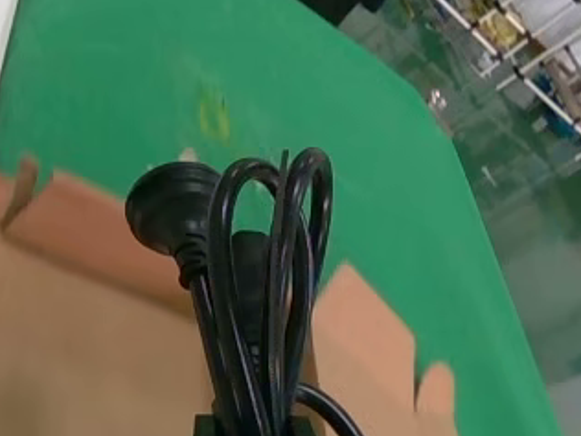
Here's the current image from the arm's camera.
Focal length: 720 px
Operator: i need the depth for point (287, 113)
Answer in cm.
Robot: The depth of point (287, 113) is 66.8 cm.
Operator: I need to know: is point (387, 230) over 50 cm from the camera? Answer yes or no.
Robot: yes
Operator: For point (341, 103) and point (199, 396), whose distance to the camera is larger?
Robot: Between point (341, 103) and point (199, 396), the one lying at greater depth is point (341, 103).
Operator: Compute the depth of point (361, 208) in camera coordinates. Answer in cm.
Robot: From where the picture was taken, point (361, 208) is about 67.5 cm away.
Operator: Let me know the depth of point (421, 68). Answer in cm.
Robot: The picture puts point (421, 68) at a depth of 392.5 cm.
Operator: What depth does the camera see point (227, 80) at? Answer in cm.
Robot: The camera sees point (227, 80) at a depth of 62.2 cm.
